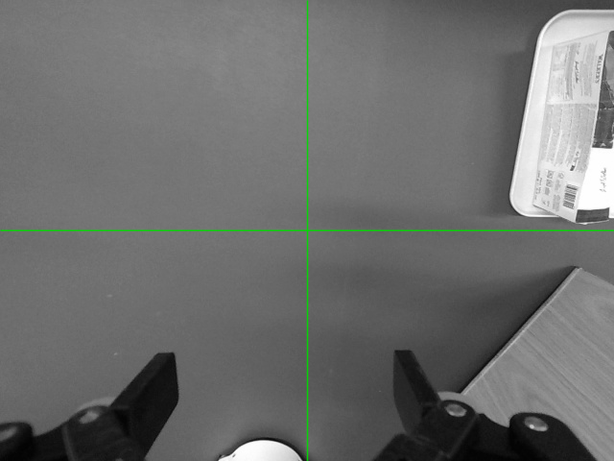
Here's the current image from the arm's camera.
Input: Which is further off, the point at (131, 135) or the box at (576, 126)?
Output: The point at (131, 135).
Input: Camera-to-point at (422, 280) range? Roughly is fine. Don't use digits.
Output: Twenty-three inches.
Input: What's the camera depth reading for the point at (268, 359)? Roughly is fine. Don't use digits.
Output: Twenty-five inches.
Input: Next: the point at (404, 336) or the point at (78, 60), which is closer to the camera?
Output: The point at (78, 60).
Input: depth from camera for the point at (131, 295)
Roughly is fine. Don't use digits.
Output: Twenty-four inches.
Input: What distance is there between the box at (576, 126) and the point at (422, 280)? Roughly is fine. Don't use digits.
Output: Eleven inches.
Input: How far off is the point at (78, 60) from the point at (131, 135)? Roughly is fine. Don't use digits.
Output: Four inches.
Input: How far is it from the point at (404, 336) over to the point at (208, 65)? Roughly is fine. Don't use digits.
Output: Twenty inches.
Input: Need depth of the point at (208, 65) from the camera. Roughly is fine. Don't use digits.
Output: Nineteen inches.
